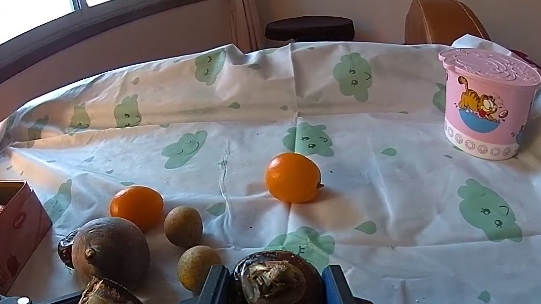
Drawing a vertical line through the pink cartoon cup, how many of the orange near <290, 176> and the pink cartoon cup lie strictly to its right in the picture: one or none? none
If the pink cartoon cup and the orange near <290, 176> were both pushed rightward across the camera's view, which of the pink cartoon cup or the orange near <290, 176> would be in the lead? the pink cartoon cup
